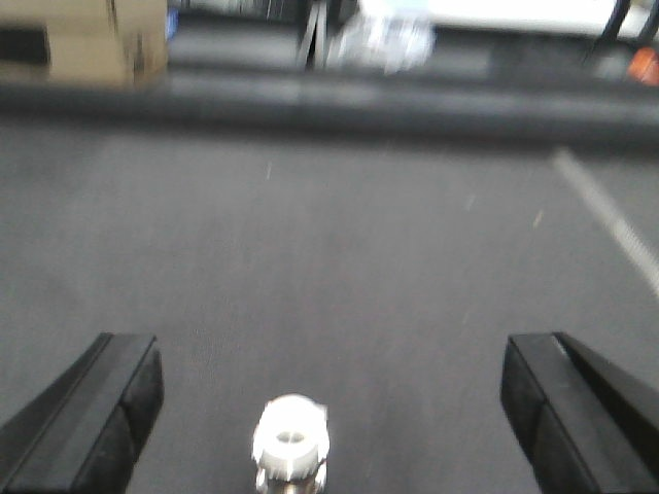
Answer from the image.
<question>Range to the spot at <275, 225>?</question>
<answer>About 66.5 cm.</answer>
<question>From the spot at <275, 225>, how far is the spot at <216, 280>?</question>
<answer>It comes to 12.2 cm.</answer>
<question>Give the depth of the spot at <567, 311> relative to the camera.</question>
<answer>Roughly 57.7 cm from the viewpoint.</answer>
<question>Any idea how far the spot at <600, 326> is from the spot at <244, 312>?</question>
<answer>Estimated: 38.6 cm.</answer>
<question>What is the true 3D distance from the spot at <397, 238> to the spot at <567, 311>?</question>
<answer>approx 21.4 cm</answer>
<question>Is the spot at <397, 238> farther from the camera than the spot at <600, 326>? (Y/N)</question>
<answer>Y</answer>
<question>Let me know the depth of the spot at <244, 312>.</question>
<answer>54.0 cm.</answer>
